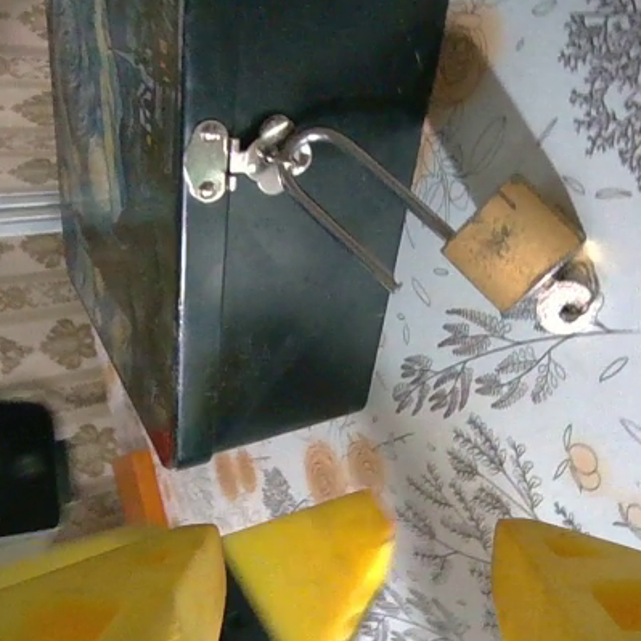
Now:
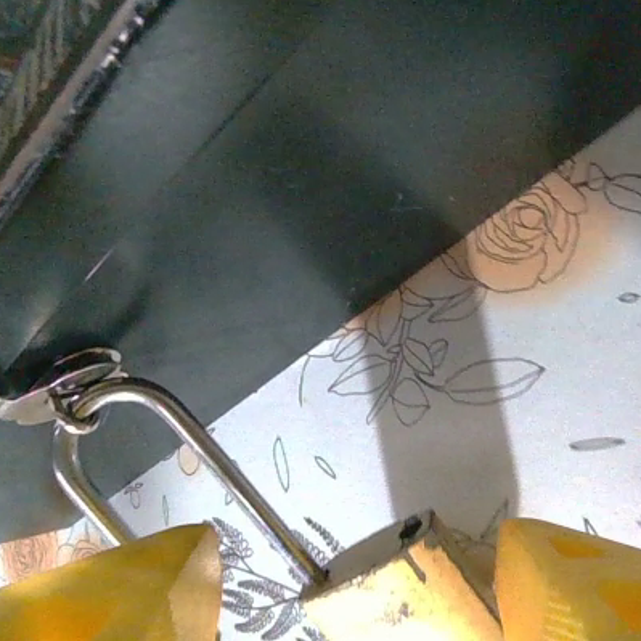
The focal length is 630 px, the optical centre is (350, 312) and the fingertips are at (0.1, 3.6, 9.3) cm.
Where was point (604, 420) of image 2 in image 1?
[543, 114]
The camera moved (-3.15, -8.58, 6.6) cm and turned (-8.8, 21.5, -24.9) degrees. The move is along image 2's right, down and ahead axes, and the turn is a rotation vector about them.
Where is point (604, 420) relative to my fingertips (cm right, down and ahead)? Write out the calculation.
Match in image 1: (543, 114)
Lens distortion: small
Corrected for the turn = (543, 114) rotated by (8.8, -21.5, 24.9) degrees = (396, 71)
Shift in y = 71 − 420 = -349 px
Pixels from centre = 71 − 312 = -241 px
Depth = (focal length × move down − pixels from centre × move ahead) / shift = (630 × (-8.58) − (-241) × 6.6) / (-349) = (-5405.4 − (-1590.6)) / (-349) = -3814.8 / (-349) = 10.9 cm
Right of the camera = (x − centre x) × depth / focal length = (604 − 350) × 10.9 / 630 = 4.4 cm
Down from the camera = (y − centre y) × depth / focal length = (420 − 312) × 10.9 / 630 = 1.9 cm
Offset = (right, down, depth) − fingertips = (4.4, 1.9, 10.9) − (0.1, 3.6, 9.3) = (4.3, -1.7, 1.6) cm
Would the fingertips close on that exact spot? no
